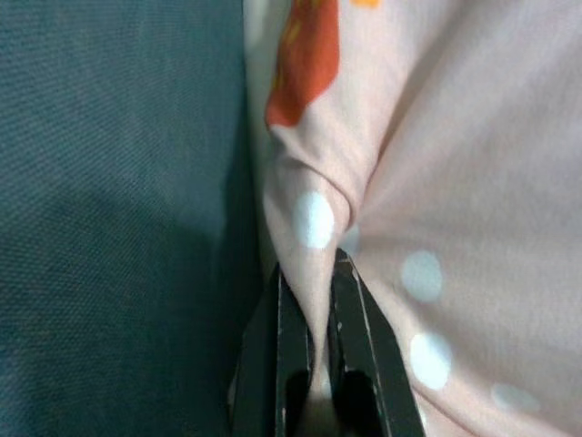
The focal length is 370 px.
Operator: How far off is the surface at (x=251, y=324) from the surface at (x=407, y=281)? Answer in inches.
Robot: 1.8
Operator: Find the distance between the surface at (x=407, y=281) and the camera. Answer in inches.
Robot: 3.8
Operator: Find the depth of the surface at (x=560, y=208). Answer in inches.
Robot: 3.5
Operator: What depth would a depth sensor at the camera report for the surface at (x=345, y=223)? Answer in inches.
Robot: 3.4
Operator: Could you work out the distance between the surface at (x=429, y=270) and the surface at (x=254, y=368)? Answer in inches.
Robot: 2.1
Operator: What's the distance from my viewpoint to the surface at (x=254, y=368)? Answer in inches.
Robot: 2.7
